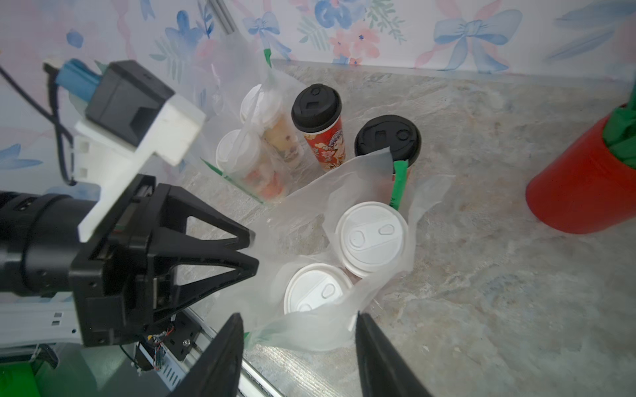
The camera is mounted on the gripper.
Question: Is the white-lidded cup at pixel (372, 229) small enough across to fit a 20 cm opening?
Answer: Yes

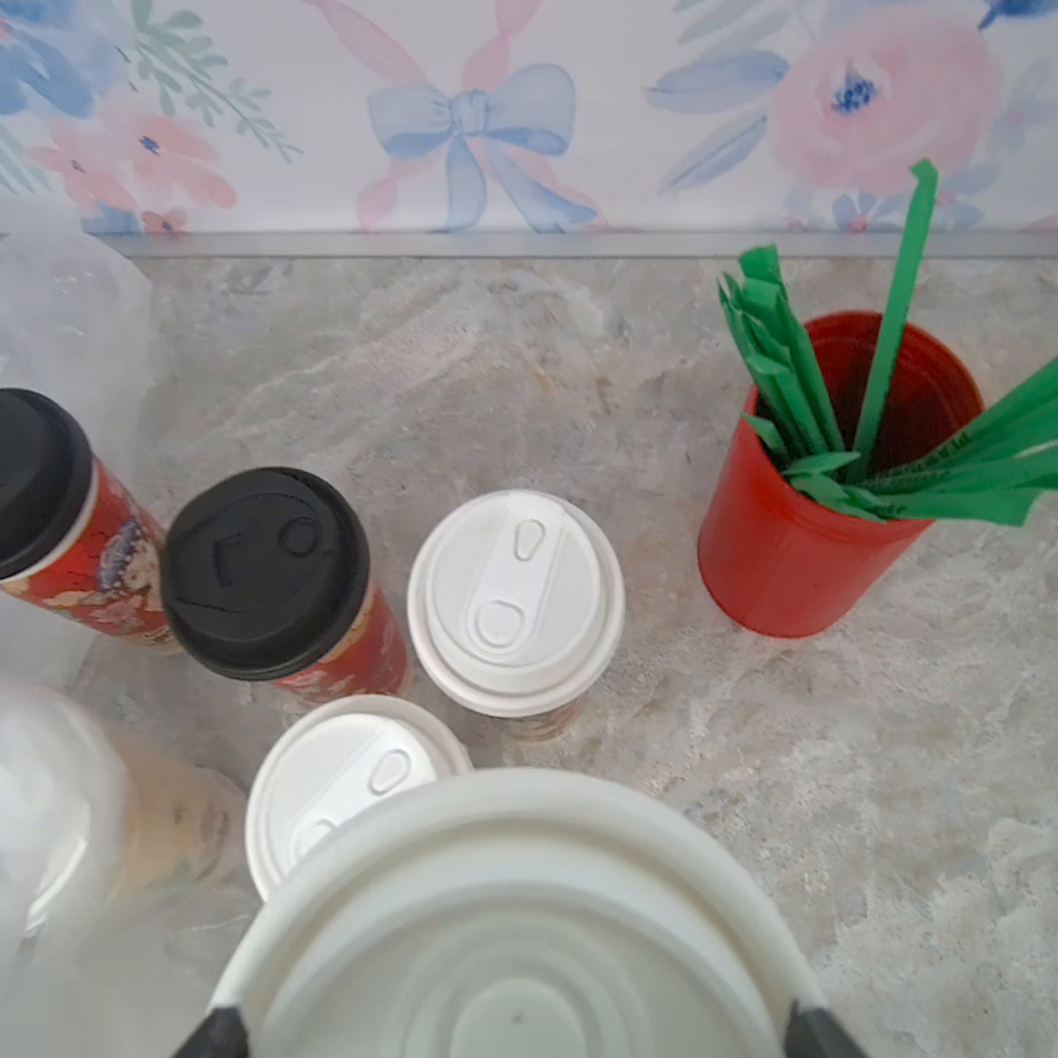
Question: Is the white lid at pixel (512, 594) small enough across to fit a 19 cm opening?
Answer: Yes

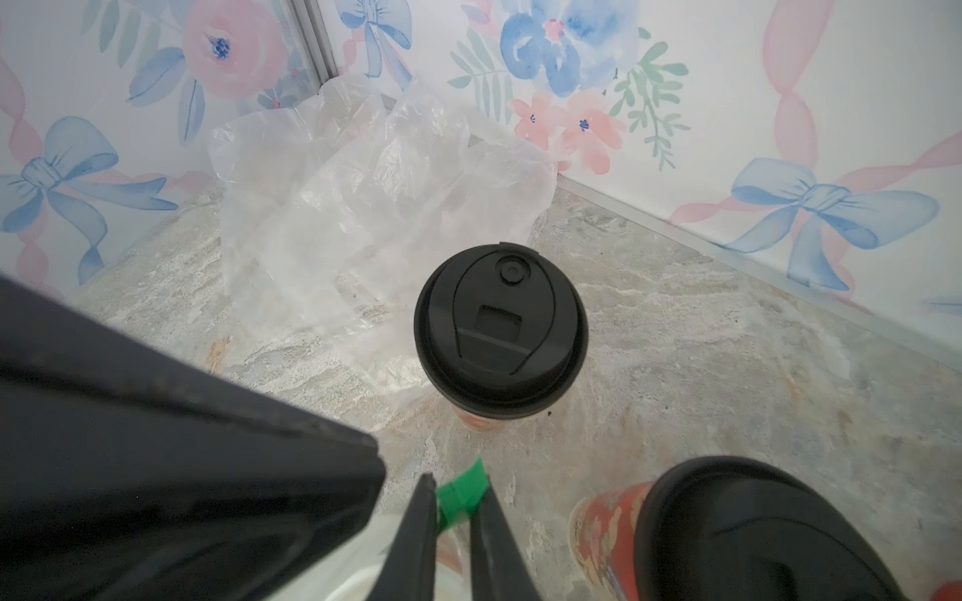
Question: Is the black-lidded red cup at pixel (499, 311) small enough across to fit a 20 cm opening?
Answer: Yes

